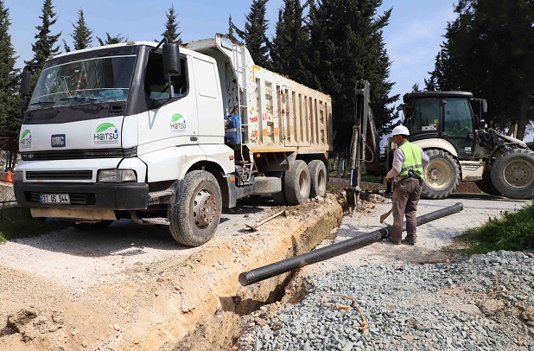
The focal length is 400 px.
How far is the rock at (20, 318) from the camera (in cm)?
323.0
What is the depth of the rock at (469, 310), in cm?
352.9
